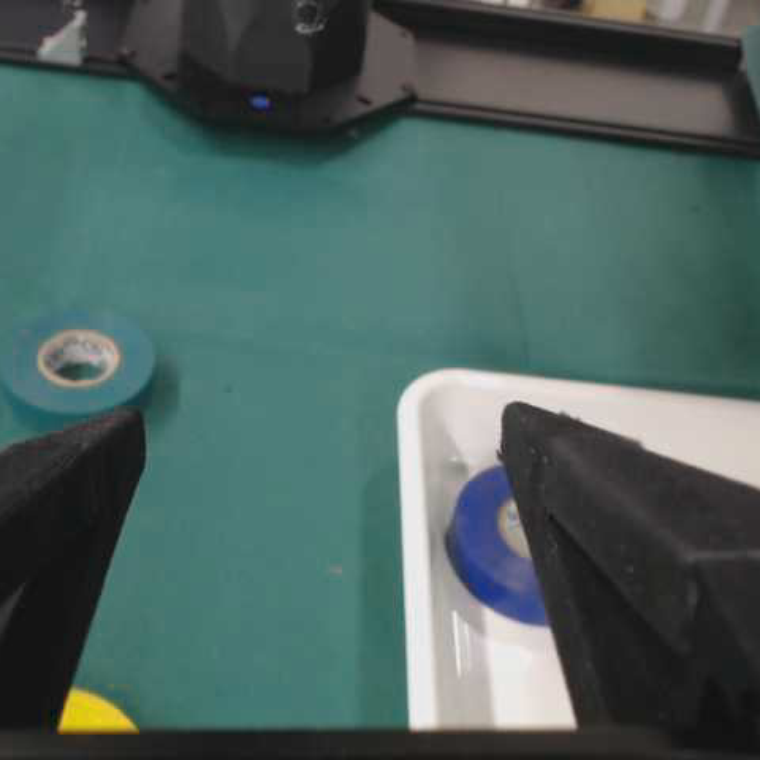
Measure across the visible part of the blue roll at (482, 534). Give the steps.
Real size ≈ 6.1 cm
Edge pixels: (467, 481), (507, 618)
Size in pixels = √((507 − 467)² + (618 − 481)²) = 143 px
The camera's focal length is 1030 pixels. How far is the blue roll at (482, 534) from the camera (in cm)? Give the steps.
Depth = focal length × real size ÷ size in pixels = 1030 × 6.1 ÷ 143 = 43.9 cm
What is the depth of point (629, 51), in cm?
78.4
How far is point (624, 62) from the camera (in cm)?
77.6
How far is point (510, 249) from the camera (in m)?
0.605
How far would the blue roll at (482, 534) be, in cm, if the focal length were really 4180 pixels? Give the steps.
Depth = focal length × real size ÷ size in pixels = 4180 × 6.1 ÷ 143 = 178.3 cm
